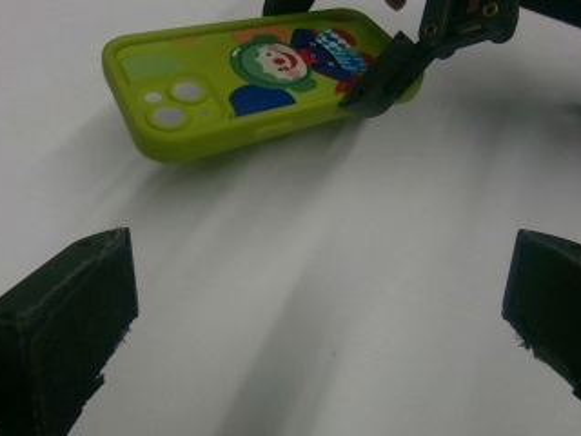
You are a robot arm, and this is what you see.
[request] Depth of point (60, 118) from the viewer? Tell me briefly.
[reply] The distance between the lens and point (60, 118) is 21.8 centimeters.
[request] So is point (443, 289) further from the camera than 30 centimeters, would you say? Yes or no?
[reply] no
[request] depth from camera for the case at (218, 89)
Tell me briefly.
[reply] The distance between the lens and the case at (218, 89) is 17.0 centimeters.
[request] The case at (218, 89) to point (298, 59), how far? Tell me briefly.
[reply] Measured point to point, the case at (218, 89) and point (298, 59) are 4.8 centimeters apart.
